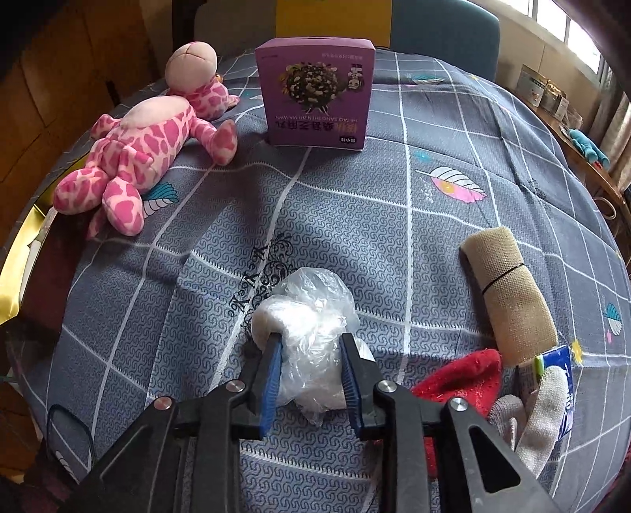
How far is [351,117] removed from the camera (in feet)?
0.639

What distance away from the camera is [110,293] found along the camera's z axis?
15.6 cm

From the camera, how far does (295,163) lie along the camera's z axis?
0.729 feet

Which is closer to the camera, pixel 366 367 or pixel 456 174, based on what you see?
pixel 366 367

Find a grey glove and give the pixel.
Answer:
[540,414]

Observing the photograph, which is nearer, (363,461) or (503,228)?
(363,461)

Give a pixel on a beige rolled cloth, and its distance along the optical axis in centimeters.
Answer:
(509, 296), 12.5 centimeters

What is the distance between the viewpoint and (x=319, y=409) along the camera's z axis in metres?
0.111

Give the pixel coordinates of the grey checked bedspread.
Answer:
(394, 237)

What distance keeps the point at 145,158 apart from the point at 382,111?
317 mm

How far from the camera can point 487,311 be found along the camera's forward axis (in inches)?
5.69

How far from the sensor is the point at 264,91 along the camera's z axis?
0.177 meters

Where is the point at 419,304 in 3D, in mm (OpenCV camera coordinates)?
(75, 20, 153)

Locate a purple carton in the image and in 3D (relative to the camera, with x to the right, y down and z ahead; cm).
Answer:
(316, 91), at (0.5, -16.7, 17.3)

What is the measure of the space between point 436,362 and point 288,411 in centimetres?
9.4

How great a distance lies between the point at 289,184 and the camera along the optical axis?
0.192 metres

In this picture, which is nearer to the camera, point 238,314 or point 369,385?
point 369,385

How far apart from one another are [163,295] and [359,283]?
5.64 inches

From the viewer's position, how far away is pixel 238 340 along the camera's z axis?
13.8 centimetres

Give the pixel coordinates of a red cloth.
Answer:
(465, 375)

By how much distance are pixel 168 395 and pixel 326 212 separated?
17.6 centimetres

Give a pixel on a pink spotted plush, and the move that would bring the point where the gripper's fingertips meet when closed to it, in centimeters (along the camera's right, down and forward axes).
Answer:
(146,138), offset (-15.8, -16.8, 3.6)

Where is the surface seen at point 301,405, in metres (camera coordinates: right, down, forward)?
(-0.005, 0.067, 0.113)
